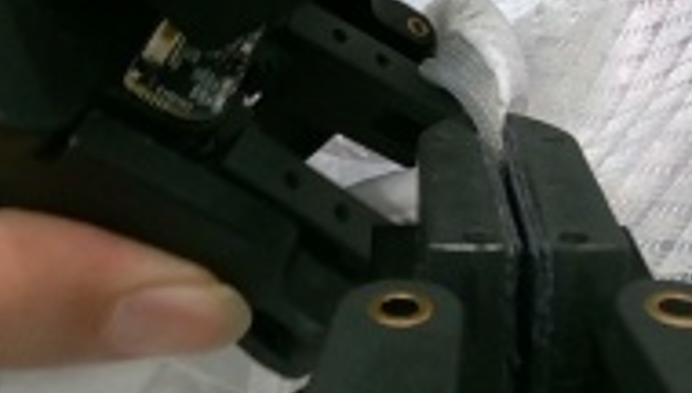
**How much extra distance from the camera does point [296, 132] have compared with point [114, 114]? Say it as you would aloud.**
Three inches

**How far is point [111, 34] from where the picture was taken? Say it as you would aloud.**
Four inches

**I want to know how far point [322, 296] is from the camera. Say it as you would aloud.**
Four inches

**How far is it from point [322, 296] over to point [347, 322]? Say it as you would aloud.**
One inch

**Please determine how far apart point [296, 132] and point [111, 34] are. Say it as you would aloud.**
Three inches

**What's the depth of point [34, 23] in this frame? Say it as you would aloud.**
Three inches

